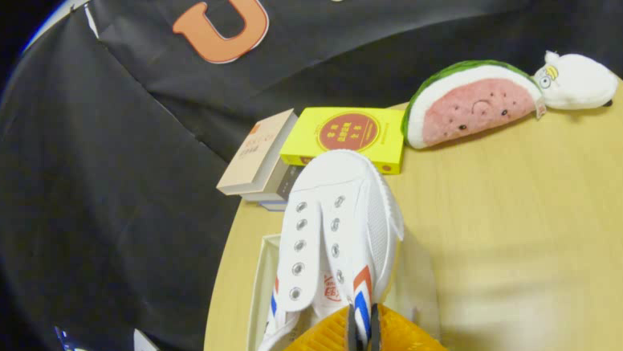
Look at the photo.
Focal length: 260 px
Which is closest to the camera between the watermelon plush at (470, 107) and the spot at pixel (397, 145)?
Between the watermelon plush at (470, 107) and the spot at pixel (397, 145), the one more in the foreground is the watermelon plush at (470, 107).
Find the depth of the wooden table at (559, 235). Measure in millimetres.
Seen from the camera, the wooden table at (559, 235) lies at a depth of 226 mm.
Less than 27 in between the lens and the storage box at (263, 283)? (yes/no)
Yes
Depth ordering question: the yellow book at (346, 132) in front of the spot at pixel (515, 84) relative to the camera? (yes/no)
No
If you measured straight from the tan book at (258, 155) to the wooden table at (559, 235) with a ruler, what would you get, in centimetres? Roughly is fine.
The distance from the tan book at (258, 155) to the wooden table at (559, 235) is 63 cm.
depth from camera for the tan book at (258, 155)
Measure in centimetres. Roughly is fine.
The tan book at (258, 155) sits 62 cm from the camera.
